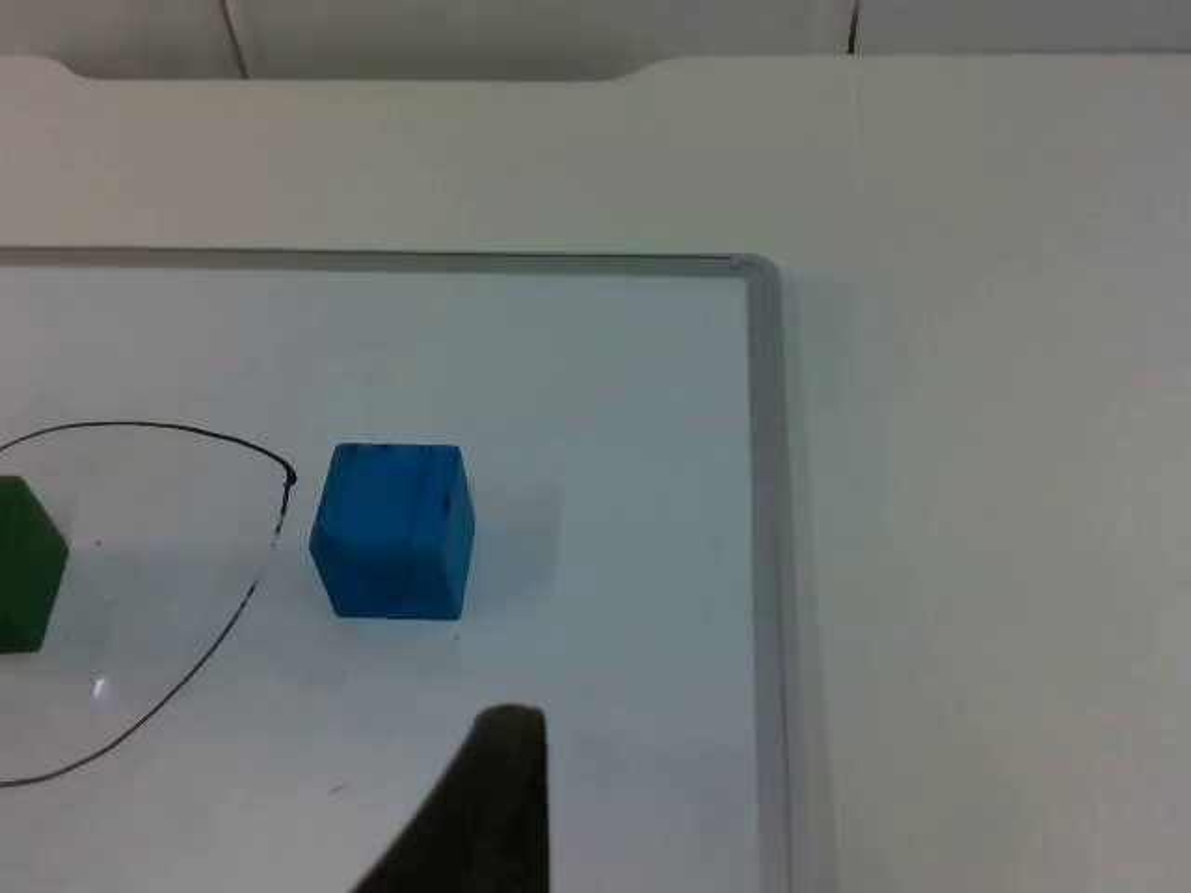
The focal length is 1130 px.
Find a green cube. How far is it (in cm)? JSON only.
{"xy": [34, 549], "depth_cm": 44.1}
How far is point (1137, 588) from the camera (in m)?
0.445
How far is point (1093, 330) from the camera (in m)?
0.538
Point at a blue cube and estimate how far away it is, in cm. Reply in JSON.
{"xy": [395, 521], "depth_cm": 41.5}
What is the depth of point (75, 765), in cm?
41.5
